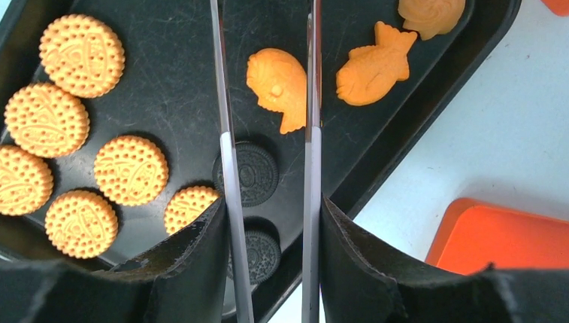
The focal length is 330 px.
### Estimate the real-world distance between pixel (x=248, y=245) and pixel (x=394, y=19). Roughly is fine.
I'd say 185 mm.

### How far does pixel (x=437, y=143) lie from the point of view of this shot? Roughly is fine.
I'd estimate 242 mm.

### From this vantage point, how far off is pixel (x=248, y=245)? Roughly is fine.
Around 234 mm.

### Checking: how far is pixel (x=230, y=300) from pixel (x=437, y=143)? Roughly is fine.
I'd say 200 mm.

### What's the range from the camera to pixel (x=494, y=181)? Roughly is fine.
Roughly 253 mm from the viewpoint.

